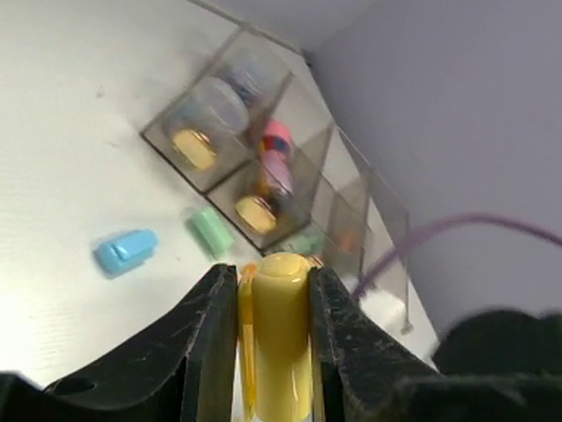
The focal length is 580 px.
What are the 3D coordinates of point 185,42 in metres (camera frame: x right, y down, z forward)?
(-0.107, -0.188, 0.647)

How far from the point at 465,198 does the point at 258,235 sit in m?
0.400

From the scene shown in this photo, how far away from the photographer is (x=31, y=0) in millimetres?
481

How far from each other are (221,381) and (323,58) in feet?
3.062

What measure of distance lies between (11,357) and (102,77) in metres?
0.269

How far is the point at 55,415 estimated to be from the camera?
3.4cm

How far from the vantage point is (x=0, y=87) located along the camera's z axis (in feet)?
1.338

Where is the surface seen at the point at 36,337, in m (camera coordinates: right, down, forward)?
(-0.141, 0.073, 0.334)

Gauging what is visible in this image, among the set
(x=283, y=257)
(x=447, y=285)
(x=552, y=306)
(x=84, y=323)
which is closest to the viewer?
(x=283, y=257)

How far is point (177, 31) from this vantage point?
64.4 centimetres

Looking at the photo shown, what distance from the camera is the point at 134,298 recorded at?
40.4cm

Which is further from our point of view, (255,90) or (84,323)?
(255,90)

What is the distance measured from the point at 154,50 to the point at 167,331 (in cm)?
53.5

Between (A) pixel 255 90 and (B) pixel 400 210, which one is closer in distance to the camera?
(A) pixel 255 90

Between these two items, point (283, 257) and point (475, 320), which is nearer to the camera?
point (283, 257)

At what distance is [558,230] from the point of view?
2.429ft

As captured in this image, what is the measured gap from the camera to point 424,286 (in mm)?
843

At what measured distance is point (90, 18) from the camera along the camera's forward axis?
531 mm

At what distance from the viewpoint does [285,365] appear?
0.129 metres

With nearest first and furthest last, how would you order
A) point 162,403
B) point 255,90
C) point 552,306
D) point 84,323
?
point 162,403, point 84,323, point 255,90, point 552,306

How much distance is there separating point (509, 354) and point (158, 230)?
284mm

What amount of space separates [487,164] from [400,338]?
285 mm

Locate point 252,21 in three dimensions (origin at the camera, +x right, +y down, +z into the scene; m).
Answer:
(-0.041, -0.279, 0.851)
